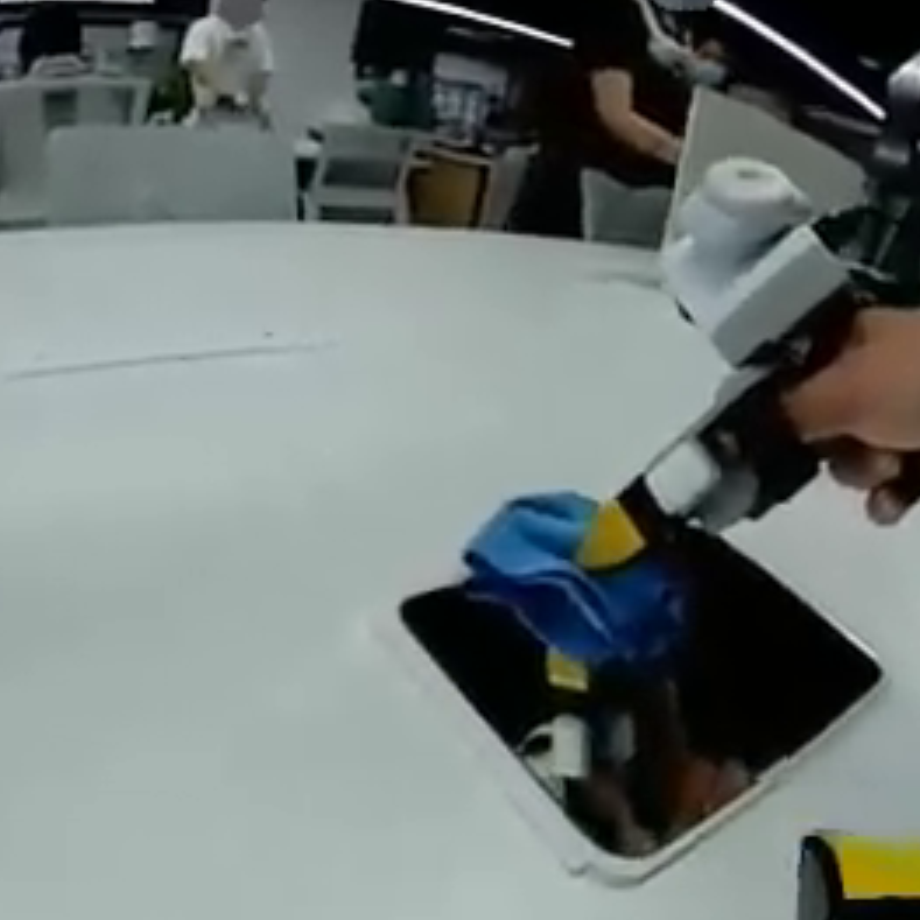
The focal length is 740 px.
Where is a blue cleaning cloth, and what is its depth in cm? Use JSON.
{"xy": [613, 617], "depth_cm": 32.4}
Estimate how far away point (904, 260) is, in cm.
162.0
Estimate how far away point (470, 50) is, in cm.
402.5
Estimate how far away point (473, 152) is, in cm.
392.5
